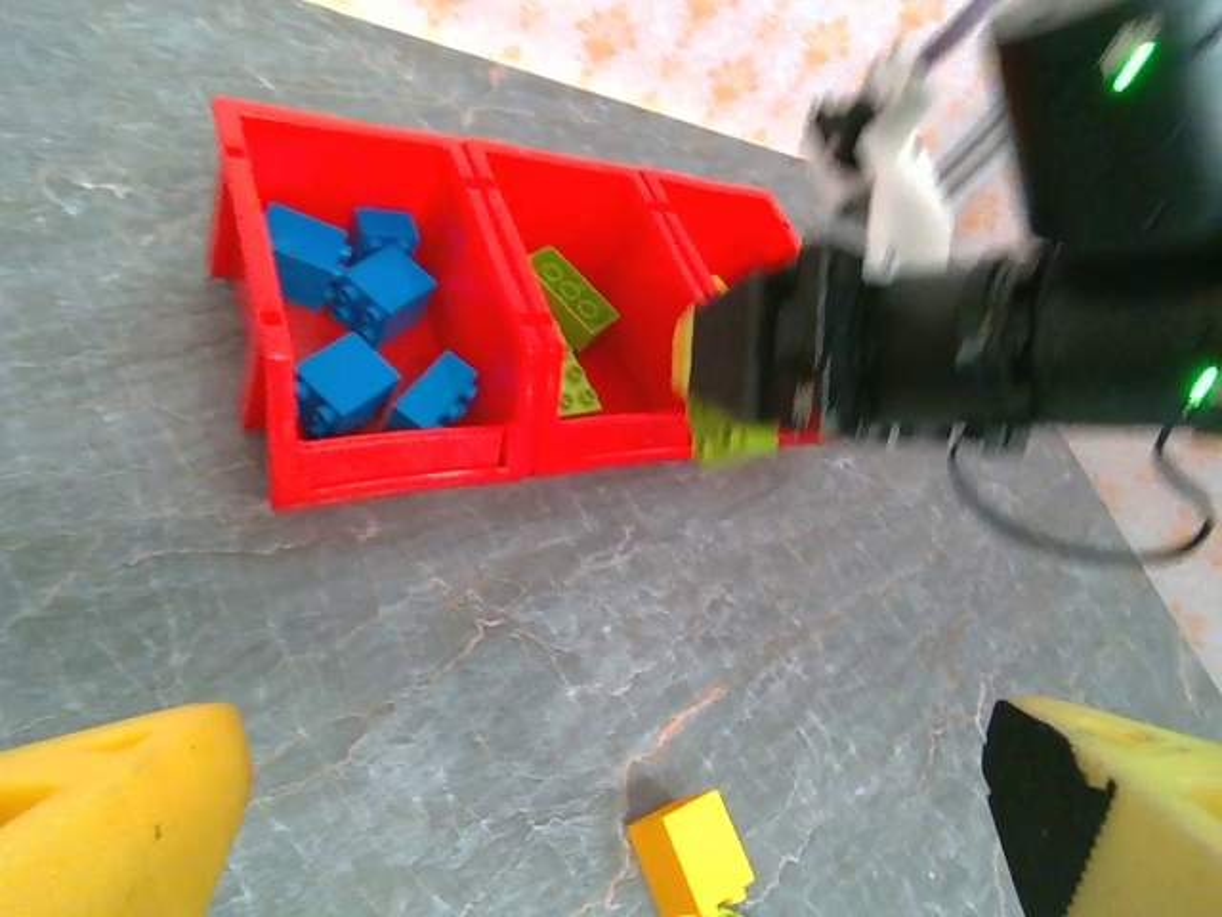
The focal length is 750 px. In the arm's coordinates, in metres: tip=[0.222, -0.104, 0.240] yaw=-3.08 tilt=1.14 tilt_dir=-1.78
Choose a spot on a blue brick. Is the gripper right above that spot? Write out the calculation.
Blue brick: pixel (384, 291)
Spot straight below the gripper: (284, 895)
Error right in the image ~ -0.019 m, after correcting for the viewing angle (in raw pixels, the point is right of the landing spot)
Error up in the image ~ 0.259 m
Image right, in the arm's axes = (cos(yaw), sin(yaw)) = (cos(-3.08), sin(-3.08)) = (-0.998, -0.062)
Image up, in the arm's axes = (-sin(yaw), cos(yaw)) = (0.062, -0.998)
Move = error right * image right + error up * image up = -0.019 * (-0.998, -0.062) + 0.259 * (0.062, -0.998) = (0.035, -0.257) m
Target = tip + move = (0.222, -0.104) + (0.035, -0.257) = (0.257, -0.361) m
Length of the move = sqrt(0.035**2 + (-0.257)**2) = 0.259 m
Lined up (within 0.02 m)? 0.259 >= 0.02, so no
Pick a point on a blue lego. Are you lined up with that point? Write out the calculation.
Blue lego: pixel (346, 383)
Spot straight below the gripper: (284, 895)
Error right in the image ~ -0.026 m, after correcting for the viewing angle (in raw pixels, the point is right of the landing spot)
Error up in the image ~ 0.198 m
Image right, in the arm's axes = (cos(yaw), sin(yaw)) = (cos(-3.08), sin(-3.08)) = (-0.998, -0.062)
Image up, in the arm's axes = (-sin(yaw), cos(yaw)) = (0.062, -0.998)
Move = error right * image right + error up * image up = -0.026 * (-0.998, -0.062) + 0.198 * (0.062, -0.998) = (0.038, -0.196) m
Target = tip + move = (0.222, -0.104) + (0.038, -0.196) = (0.260, -0.300) m
Length of the move = sqrt(0.038**2 + (-0.196)**2) = 0.200 m
Lined up (within 0.02 m)? 0.200 >= 0.02, so no
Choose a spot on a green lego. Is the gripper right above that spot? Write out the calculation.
Green lego: pixel (583, 314)
Spot straight below the gripper: (284, 895)
Error right in the image ~ 0.095 m
Error up in the image ~ 0.306 m
Image right, in the arm's axes = (cos(yaw), sin(yaw)) = (cos(-3.08), sin(-3.08)) = (-0.998, -0.062)
Image up, in the arm's axes = (-sin(yaw), cos(yaw)) = (0.062, -0.998)
Move = error right * image right + error up * image up = 0.095 * (-0.998, -0.062) + 0.306 * (0.062, -0.998) = (-0.076, -0.311) m
Target = tip + move = (0.222, -0.104) + (-0.076, -0.311) = (0.146, -0.415) m
Length of the move = sqrt((-0.076)**2 + (-0.311)**2) = 0.320 m
Lined up (within 0.02 m)? 0.320 >= 0.02, so no
